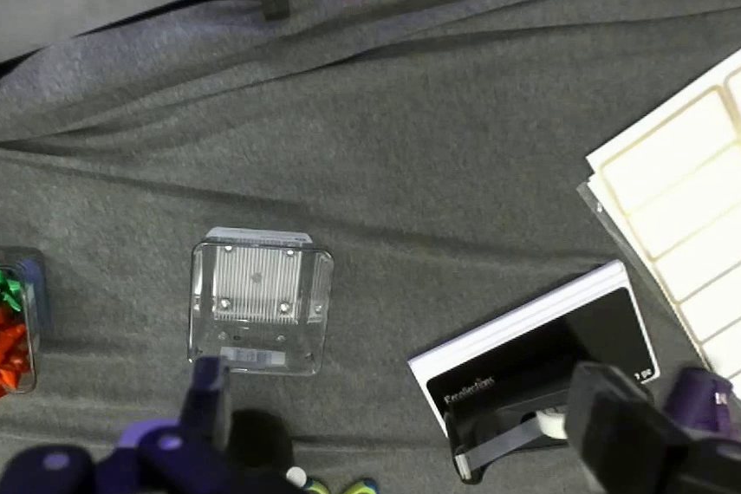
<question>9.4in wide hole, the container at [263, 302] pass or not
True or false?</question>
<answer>true</answer>
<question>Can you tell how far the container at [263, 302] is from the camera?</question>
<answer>0.540m</answer>
